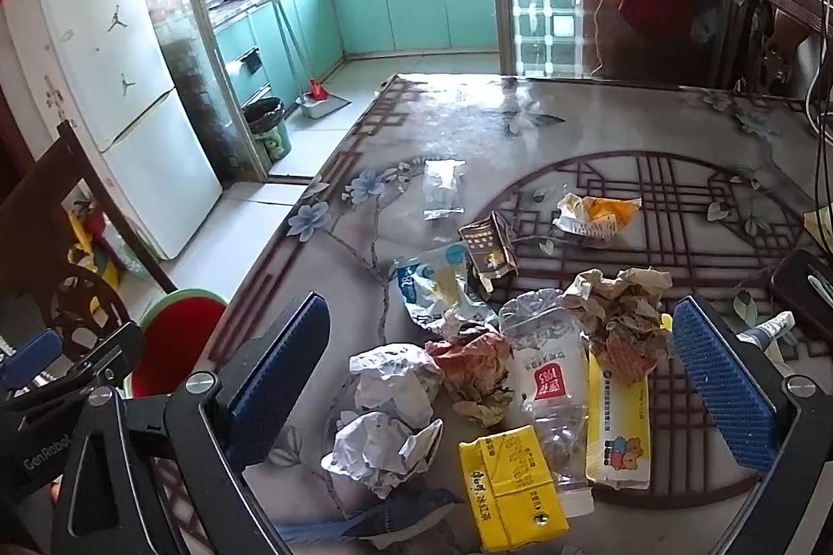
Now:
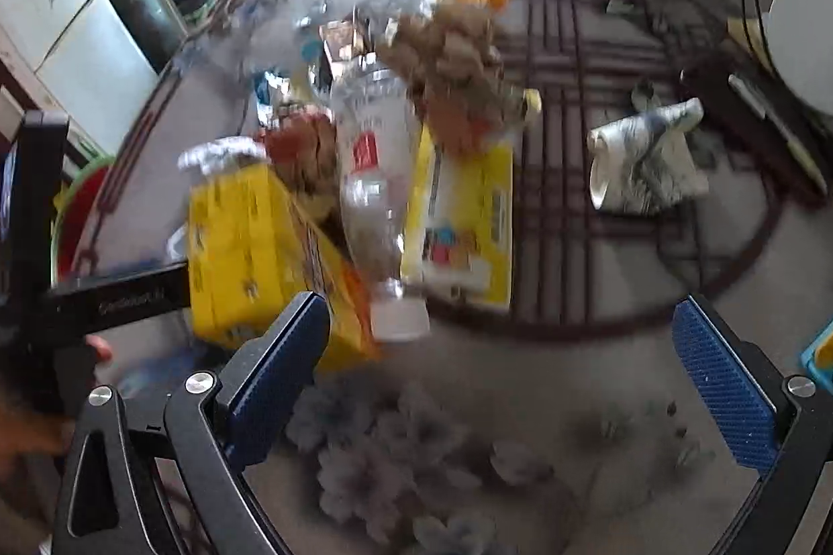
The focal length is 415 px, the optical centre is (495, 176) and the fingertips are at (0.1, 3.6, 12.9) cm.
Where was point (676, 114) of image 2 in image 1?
[777, 327]
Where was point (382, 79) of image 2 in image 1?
[558, 314]
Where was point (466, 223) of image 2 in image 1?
[633, 434]
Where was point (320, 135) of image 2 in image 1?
[499, 357]
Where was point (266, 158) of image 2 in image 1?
[437, 369]
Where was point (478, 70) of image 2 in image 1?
[657, 326]
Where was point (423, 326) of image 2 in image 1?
[590, 507]
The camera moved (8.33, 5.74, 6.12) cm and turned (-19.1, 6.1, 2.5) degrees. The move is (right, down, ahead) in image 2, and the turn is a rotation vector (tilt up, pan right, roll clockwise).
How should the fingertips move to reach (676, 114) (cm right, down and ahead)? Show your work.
Same point in image 1: (777, 327)
Lens distortion: too large to triangulate
Estimated depth ≈ 24.4 cm
Right of the camera ≈ 11.6 cm
Down from the camera ≈ -3.9 cm
From the fingertips = (right, down, depth) − fingertips = (11.6, -3.9, 24.4) − (0.1, 3.6, 12.9) = (11.5, -7.5, 11.5) cm
Is that point where the fingertips would close? no
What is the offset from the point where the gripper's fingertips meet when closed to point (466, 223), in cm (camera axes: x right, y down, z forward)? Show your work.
Same point in image 1: (633, 434)
Lens distortion: too large to triangulate
Estimated depth ≈ 20.8 cm
Right of the camera = (x − centre x) × depth / focal length = (466 − 495) × 20.8 / 415 = -1.5 cm
Down from the camera = (y − centre y) × depth / focal length = (223 − 176) × 20.8 / 415 = 2.4 cm
From the fingertips = (right, down, depth) − fingertips = (-1.5, 2.4, 20.8) − (0.1, 3.6, 12.9) = (-1.6, -1.2, 7.9) cm
Is that point where the fingertips would close? no
